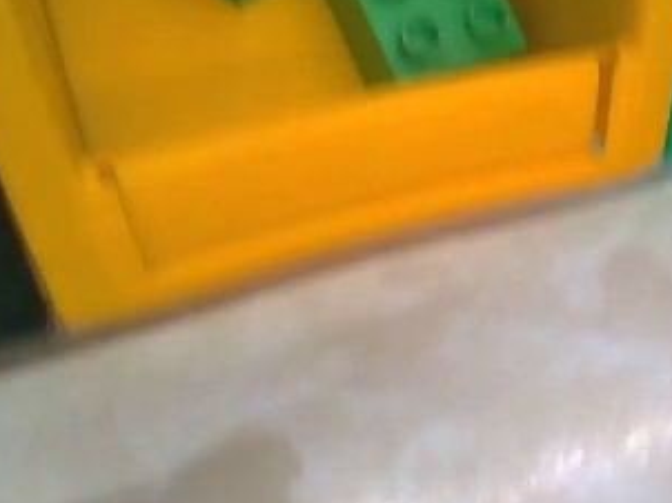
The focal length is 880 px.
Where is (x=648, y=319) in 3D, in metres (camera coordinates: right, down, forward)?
(0.074, 0.016, 0.198)

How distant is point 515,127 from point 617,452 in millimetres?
78

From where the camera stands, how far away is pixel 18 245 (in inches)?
5.58

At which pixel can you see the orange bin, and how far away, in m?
[343,172], 0.157 m

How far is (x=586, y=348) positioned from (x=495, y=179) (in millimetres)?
53

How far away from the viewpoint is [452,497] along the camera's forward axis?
18.2cm

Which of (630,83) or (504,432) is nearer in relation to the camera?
(630,83)

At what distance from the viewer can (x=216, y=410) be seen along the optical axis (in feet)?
0.596

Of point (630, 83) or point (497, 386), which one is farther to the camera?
point (497, 386)

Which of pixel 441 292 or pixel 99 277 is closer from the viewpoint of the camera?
pixel 99 277

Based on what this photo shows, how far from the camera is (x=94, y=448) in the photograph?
0.177m

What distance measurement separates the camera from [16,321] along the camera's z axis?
149mm

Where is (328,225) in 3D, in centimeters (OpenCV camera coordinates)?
(-0.1, -0.5, 16.0)

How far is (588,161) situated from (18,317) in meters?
0.107

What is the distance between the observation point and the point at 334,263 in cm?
19.4

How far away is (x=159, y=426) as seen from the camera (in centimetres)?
18.0

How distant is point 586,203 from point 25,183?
0.413ft

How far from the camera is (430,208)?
164mm
